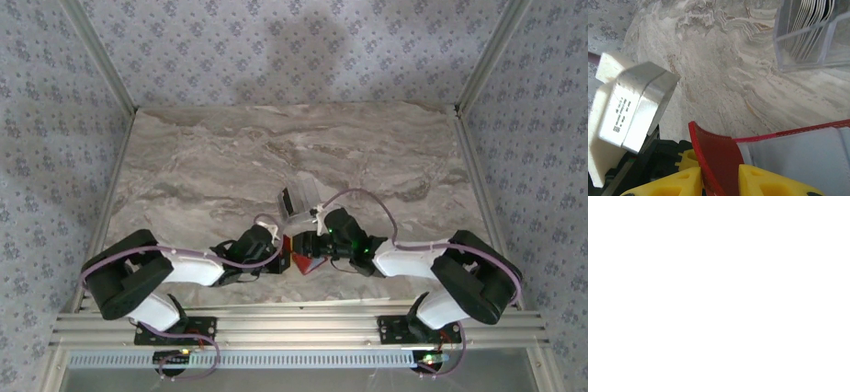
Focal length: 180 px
Input: What's the lateral misalignment of the credit cards seen at x=811, y=21 relative to the jaws (millimetres)?
Output: 45mm right
Input: How far does the camera sit from the credit cards seen at x=811, y=21 (millimetres)?
Output: 87mm
